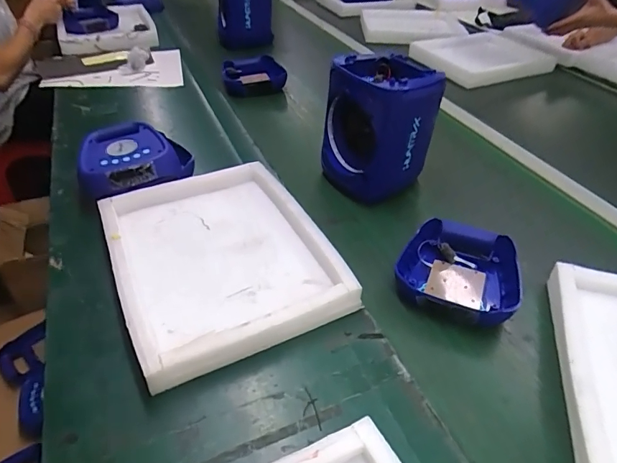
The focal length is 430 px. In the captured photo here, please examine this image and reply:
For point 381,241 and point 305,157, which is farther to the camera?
point 305,157

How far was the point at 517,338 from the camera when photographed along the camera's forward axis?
1.885ft

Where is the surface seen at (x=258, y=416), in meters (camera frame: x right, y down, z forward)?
(-0.055, 0.204, 0.473)

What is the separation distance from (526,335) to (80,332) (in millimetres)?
584

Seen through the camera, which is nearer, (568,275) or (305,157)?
(568,275)

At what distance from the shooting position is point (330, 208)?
30.59 inches

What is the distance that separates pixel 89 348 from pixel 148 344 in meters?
0.097

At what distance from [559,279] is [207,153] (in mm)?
756

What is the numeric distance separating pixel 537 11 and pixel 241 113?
38.28 inches

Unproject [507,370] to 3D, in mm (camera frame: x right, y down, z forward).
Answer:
(253, 176, 543)

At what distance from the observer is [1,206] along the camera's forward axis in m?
1.393

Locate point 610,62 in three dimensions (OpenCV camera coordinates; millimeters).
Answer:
(908, -506, 1284)

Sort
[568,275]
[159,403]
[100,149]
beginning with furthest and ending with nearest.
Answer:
1. [100,149]
2. [568,275]
3. [159,403]

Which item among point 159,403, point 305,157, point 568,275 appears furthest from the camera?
point 305,157

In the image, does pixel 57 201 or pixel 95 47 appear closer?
pixel 57 201

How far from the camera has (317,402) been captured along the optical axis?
489 millimetres

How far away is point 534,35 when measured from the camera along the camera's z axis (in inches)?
59.80

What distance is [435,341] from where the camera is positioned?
56.5 centimetres

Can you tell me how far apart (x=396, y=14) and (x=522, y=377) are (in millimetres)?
1836

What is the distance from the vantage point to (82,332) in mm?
543

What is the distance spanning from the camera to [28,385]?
1.094m

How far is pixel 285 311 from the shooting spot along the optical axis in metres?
0.529

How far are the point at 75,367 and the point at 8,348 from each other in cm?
91.4
